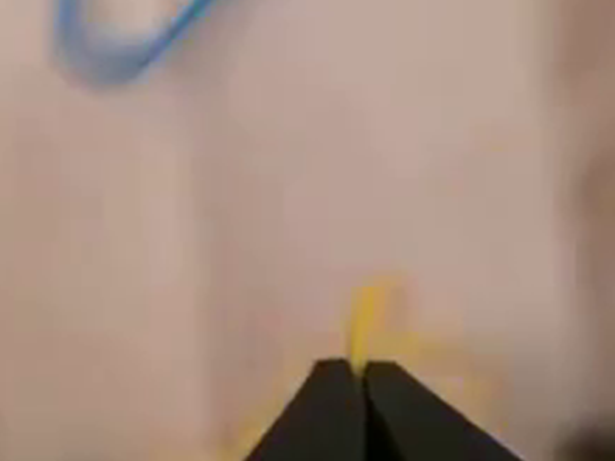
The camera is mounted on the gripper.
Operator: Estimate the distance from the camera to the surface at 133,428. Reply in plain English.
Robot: Its depth is about 19.5 cm.
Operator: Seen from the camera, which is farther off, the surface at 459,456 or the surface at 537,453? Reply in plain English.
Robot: That's the surface at 537,453.
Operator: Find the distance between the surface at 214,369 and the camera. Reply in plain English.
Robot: About 20.1 cm from the camera.
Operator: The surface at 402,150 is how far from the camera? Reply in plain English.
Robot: It's roughly 21.5 cm from the lens.
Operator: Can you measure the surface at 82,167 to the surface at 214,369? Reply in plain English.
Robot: Roughly 5.2 cm in a straight line.
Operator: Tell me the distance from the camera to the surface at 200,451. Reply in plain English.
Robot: Somewhere near 20.0 cm.
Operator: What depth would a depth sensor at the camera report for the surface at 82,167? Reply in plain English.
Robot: The camera is 19.4 cm from the surface at 82,167.
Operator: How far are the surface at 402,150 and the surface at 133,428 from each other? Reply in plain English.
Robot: About 8.8 cm, straight-line.
